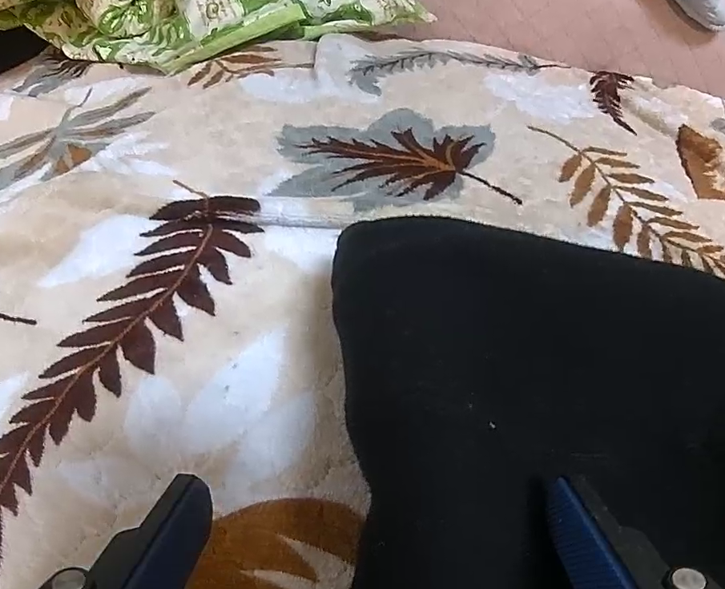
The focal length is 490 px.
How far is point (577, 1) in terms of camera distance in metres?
0.46

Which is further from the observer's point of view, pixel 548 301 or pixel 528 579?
pixel 548 301

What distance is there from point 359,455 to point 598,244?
0.711 feet

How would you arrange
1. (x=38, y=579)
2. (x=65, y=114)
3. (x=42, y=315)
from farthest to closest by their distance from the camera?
(x=65, y=114) > (x=42, y=315) > (x=38, y=579)

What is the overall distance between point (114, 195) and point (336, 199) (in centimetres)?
12.7

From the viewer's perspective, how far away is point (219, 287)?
0.723 ft

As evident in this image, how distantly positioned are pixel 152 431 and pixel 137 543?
0.10 m

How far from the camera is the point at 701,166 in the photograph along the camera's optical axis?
14.01 inches

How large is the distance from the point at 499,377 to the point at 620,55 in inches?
21.75

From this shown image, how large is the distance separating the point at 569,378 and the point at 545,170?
0.722ft

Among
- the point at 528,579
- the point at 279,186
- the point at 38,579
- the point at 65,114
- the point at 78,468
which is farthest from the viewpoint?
the point at 65,114

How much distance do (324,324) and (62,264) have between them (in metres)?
0.14

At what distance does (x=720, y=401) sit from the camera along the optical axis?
5.47 inches

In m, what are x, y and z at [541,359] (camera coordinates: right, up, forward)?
(0.052, -0.018, 0.136)

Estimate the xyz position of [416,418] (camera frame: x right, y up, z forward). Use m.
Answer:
(0.013, -0.030, 0.115)

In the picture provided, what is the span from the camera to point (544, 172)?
0.31m

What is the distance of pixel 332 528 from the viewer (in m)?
0.15

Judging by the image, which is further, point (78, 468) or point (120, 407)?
point (120, 407)

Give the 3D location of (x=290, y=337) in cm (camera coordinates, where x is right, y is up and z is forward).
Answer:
(-3.0, -1.8, 20.5)

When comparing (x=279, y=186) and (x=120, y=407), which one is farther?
(x=279, y=186)

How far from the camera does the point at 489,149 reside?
1.059 ft

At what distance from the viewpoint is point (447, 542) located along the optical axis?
9.6 cm

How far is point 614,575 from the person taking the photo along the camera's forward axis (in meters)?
0.07
